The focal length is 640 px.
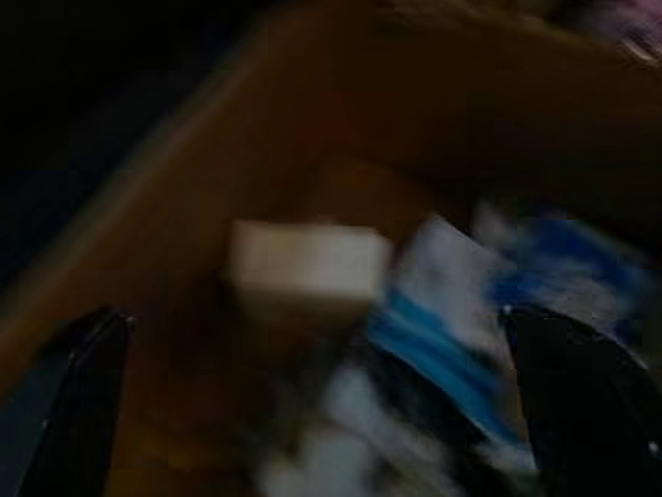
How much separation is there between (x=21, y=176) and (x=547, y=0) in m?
0.72

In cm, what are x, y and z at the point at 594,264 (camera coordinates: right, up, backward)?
(16.8, -1.0, -42.6)

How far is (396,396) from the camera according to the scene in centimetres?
35.8

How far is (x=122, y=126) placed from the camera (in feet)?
1.12

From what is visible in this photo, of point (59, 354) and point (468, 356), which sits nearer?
point (59, 354)

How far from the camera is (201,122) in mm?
334

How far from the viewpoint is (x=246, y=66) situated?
1.171 ft

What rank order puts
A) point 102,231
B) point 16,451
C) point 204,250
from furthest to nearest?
point 204,250
point 102,231
point 16,451

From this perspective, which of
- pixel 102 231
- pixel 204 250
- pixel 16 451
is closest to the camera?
pixel 16 451

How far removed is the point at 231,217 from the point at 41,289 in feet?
0.53

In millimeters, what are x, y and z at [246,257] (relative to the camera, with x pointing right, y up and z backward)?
(-54, -6, -404)

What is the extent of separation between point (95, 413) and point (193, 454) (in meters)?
0.34

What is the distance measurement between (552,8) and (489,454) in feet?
2.17

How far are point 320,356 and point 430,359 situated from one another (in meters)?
0.09

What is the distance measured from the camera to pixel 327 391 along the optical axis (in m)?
0.39

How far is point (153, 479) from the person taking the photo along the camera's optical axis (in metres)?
0.40

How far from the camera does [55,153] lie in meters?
0.33

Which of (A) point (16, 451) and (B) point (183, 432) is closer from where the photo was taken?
(A) point (16, 451)

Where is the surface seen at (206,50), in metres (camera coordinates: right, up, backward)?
(-0.075, 0.119, -0.376)

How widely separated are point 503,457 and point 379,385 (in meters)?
0.07

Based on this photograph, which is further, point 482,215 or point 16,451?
point 482,215

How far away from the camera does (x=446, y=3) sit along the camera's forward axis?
40.2 cm

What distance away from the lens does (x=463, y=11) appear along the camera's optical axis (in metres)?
0.40
